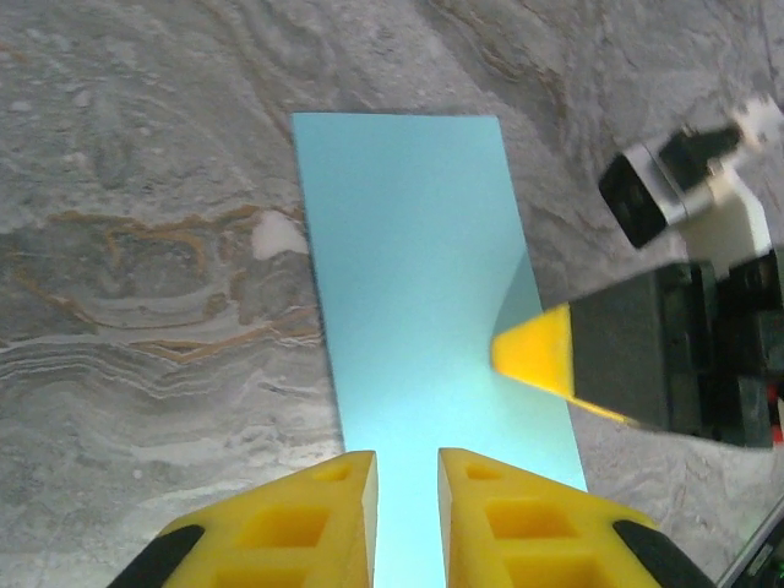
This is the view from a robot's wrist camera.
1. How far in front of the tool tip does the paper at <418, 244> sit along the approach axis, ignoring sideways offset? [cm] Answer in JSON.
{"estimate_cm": 13.6}
